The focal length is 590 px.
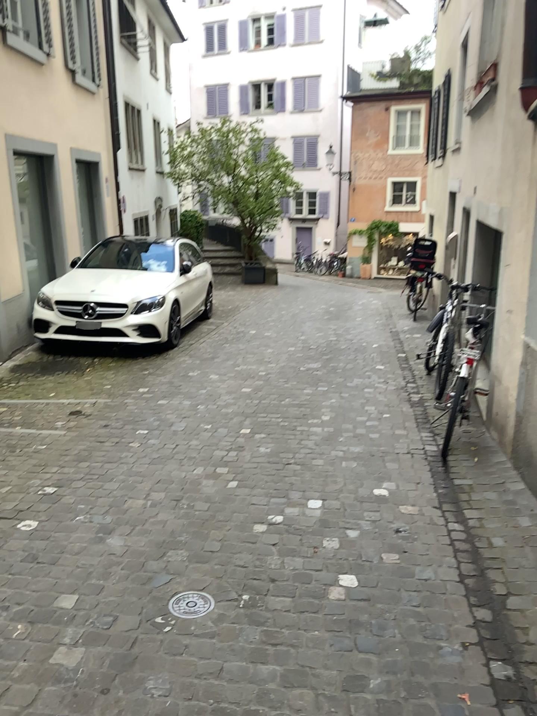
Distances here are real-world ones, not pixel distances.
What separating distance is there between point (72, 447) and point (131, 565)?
170cm

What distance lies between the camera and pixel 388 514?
3.25 metres

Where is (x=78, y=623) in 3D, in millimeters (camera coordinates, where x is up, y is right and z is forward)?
(-1074, -742, 2334)

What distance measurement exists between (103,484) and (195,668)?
5.66ft

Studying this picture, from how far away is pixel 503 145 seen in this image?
392 centimetres

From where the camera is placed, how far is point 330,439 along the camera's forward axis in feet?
14.5

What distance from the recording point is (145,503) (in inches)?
133

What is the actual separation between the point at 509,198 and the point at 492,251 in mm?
461

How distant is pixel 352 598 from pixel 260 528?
0.72m

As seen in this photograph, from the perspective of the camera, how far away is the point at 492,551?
285cm

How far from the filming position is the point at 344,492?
354 centimetres

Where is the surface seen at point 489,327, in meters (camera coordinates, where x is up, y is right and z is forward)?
(0.17, 1.62, 4.34)

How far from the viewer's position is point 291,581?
104 inches

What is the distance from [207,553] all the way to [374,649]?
96 cm

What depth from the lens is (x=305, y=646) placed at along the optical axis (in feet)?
7.32

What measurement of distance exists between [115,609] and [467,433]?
288cm

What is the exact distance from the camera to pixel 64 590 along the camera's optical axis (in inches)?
101

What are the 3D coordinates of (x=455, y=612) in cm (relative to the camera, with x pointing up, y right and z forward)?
(-107, 77, 242)
